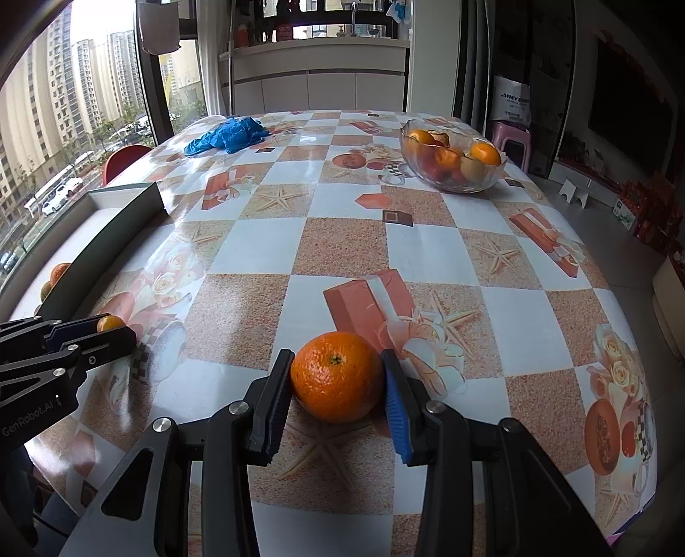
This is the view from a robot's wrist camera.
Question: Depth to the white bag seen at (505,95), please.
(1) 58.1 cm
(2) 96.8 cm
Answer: 2

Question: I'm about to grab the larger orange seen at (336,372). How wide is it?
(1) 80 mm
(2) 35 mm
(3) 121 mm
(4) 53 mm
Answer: 2

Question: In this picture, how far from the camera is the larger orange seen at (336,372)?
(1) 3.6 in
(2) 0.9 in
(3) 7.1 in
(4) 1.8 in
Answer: 1

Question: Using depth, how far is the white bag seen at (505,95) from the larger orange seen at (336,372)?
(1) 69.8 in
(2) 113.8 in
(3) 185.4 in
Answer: 1

